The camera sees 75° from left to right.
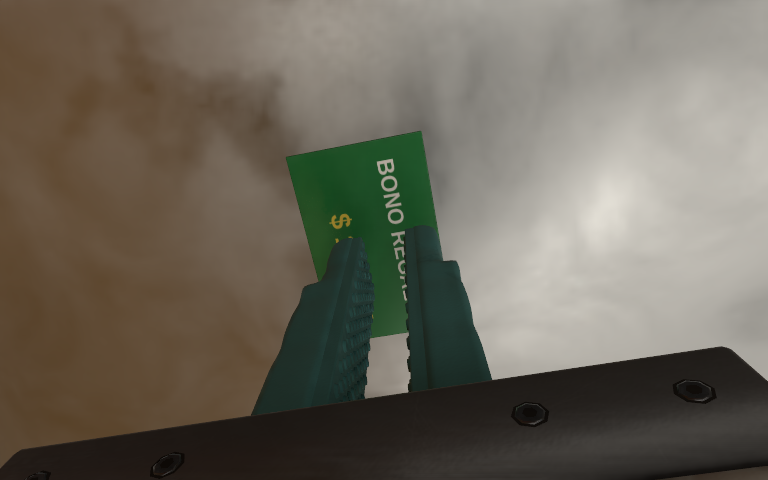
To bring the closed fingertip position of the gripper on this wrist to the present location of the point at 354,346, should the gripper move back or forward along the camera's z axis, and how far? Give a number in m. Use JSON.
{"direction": "back", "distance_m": 0.059}

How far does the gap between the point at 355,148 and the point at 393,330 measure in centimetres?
8.2

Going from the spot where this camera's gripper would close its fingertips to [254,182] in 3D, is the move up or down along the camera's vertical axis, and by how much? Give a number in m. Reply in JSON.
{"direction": "up", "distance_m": 0.031}

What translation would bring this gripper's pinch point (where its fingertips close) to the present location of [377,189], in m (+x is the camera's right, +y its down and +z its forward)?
(-0.005, -0.028, 0.013)

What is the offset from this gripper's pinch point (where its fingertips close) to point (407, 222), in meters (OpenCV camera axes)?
(0.008, -0.015, 0.018)

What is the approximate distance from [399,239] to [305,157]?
1.98 inches

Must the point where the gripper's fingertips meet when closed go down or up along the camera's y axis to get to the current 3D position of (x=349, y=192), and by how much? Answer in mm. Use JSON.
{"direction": "up", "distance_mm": 27}

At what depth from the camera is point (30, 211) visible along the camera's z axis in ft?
0.679

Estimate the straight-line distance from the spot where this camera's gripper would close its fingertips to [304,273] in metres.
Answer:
0.046

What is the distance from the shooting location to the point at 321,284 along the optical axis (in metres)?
0.145

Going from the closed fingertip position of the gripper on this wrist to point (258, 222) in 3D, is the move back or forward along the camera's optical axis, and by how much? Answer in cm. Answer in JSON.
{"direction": "forward", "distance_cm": 2.1}

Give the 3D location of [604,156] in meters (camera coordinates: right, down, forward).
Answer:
(0.085, -0.032, 0.193)

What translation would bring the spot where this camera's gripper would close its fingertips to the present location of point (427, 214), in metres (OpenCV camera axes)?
(0.016, -0.019, 0.016)

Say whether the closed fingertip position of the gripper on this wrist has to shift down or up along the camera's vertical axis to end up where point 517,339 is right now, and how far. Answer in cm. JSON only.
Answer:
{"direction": "down", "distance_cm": 3.6}

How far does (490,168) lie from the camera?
0.196 metres

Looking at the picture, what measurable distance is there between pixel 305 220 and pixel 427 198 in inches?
1.99

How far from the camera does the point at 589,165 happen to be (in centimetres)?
19.4

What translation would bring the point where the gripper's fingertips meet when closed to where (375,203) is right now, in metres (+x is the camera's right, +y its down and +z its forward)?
(-0.005, -0.023, 0.015)

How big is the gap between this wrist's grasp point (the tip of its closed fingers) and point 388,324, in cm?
4.5

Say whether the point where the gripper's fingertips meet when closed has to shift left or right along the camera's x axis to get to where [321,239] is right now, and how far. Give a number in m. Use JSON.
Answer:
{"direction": "left", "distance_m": 0.028}
